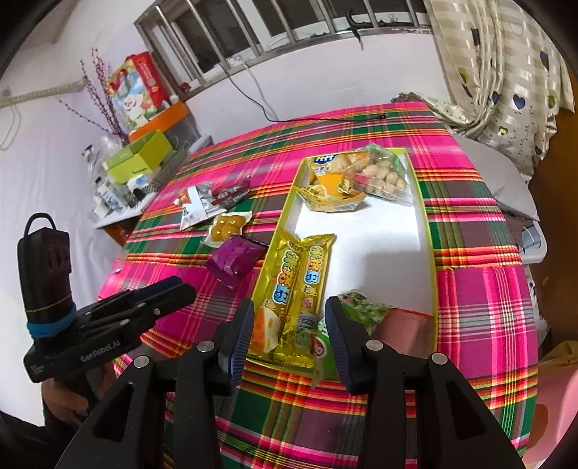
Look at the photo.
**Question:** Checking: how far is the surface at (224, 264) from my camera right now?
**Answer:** Around 24.4 cm.

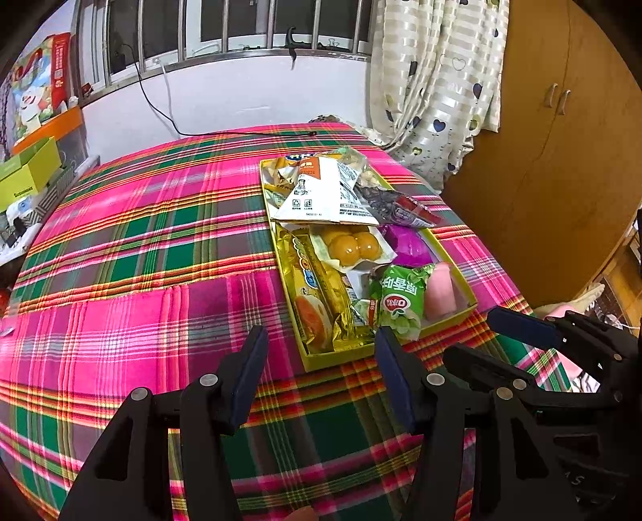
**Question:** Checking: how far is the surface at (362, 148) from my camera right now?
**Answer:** Around 47.0 cm.

